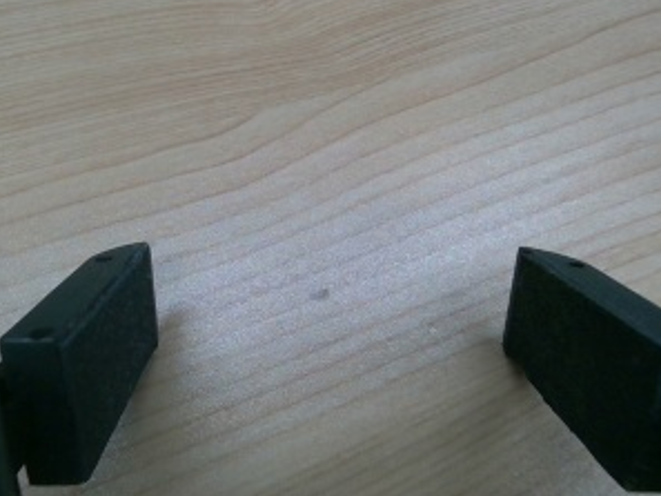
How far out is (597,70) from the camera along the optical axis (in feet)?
0.615

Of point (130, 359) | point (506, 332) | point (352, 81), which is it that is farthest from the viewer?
point (352, 81)

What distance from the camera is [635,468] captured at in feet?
0.249

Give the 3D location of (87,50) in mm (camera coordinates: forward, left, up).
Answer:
(147, 78, 64)

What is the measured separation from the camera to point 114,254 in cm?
8.6

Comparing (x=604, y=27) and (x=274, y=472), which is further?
(x=604, y=27)

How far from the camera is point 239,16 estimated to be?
0.545ft

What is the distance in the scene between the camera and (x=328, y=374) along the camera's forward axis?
0.426ft

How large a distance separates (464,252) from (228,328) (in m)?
0.074

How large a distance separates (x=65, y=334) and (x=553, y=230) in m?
0.145

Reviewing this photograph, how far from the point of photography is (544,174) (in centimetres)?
16.6

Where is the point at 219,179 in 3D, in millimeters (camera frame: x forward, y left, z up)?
(146, 34, 21)

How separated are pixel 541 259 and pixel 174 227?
9.1cm

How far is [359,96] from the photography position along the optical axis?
0.539 ft

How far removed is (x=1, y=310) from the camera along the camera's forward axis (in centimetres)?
11.8

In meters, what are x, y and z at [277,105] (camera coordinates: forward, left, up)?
(0.157, 0.018, 0.046)

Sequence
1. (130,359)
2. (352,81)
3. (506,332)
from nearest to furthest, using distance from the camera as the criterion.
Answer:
(130,359) → (506,332) → (352,81)

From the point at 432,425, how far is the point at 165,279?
82 mm

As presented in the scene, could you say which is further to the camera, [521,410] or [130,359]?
[521,410]

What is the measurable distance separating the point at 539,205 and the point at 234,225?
0.097 metres

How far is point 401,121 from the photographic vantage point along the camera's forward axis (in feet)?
0.537

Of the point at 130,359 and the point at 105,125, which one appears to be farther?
the point at 105,125
